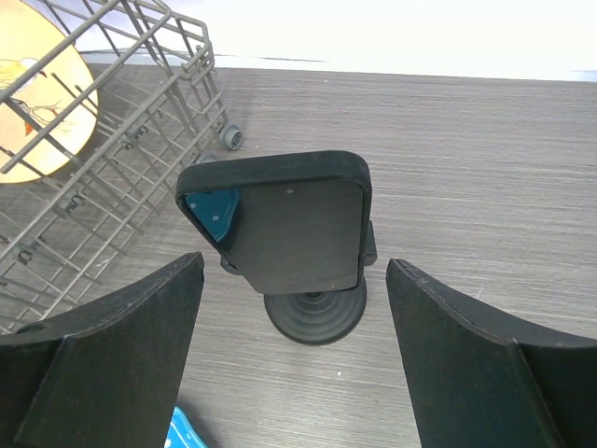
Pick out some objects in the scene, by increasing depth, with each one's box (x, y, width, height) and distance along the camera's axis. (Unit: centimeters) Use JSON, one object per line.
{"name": "blue plastic object", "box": [185, 189, 55, 53], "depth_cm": 14.7}
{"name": "gray dish rack", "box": [0, 0, 243, 334], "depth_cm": 34.8}
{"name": "black phone holder", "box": [176, 151, 201, 194], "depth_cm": 37.6}
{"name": "yellow plate", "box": [0, 0, 96, 184], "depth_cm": 39.6}

